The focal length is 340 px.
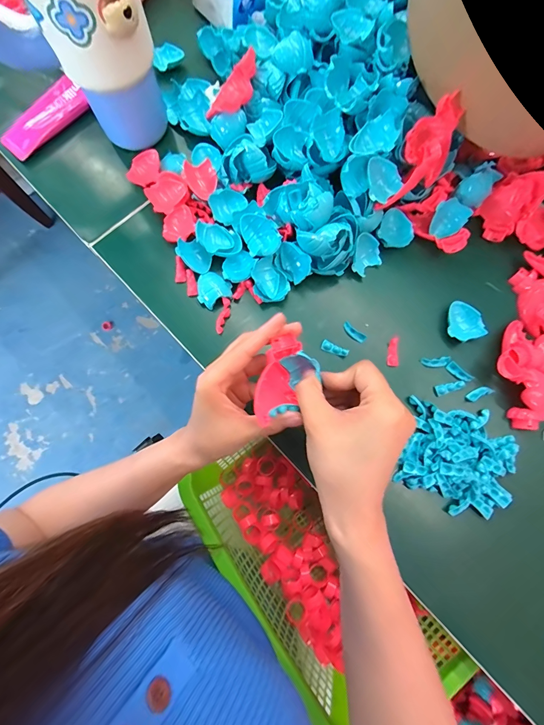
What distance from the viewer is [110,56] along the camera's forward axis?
1.043ft

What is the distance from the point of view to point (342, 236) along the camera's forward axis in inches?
13.72

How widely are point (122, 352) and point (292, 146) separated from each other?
0.936 meters

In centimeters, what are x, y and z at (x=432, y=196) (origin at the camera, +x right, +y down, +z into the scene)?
(18.3, -18.9, 38.3)

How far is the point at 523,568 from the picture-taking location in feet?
1.151

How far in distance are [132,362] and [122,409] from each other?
0.157 metres

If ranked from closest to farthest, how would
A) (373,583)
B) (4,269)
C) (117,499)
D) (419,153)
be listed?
1. (373,583)
2. (117,499)
3. (419,153)
4. (4,269)

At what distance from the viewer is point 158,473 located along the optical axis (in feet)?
1.018

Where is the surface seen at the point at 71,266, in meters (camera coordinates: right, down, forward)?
(-0.696, -0.334, 1.167)

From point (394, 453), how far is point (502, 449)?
0.188 m

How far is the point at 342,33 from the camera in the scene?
14.34 inches

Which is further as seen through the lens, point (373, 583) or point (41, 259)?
point (41, 259)

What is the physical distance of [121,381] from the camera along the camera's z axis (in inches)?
43.77

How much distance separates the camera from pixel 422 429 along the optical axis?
34.3 cm

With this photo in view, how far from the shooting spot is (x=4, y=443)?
1.071 meters

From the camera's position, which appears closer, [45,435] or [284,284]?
[284,284]

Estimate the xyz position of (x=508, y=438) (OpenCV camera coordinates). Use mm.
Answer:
(244, 78, 347)

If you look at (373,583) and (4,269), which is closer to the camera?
(373,583)

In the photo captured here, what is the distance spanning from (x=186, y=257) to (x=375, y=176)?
22.0cm

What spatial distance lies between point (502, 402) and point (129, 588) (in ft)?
1.262

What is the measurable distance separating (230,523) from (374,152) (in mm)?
458

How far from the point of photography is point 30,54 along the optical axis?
12.73 inches

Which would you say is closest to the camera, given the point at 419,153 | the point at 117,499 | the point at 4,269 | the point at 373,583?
the point at 373,583
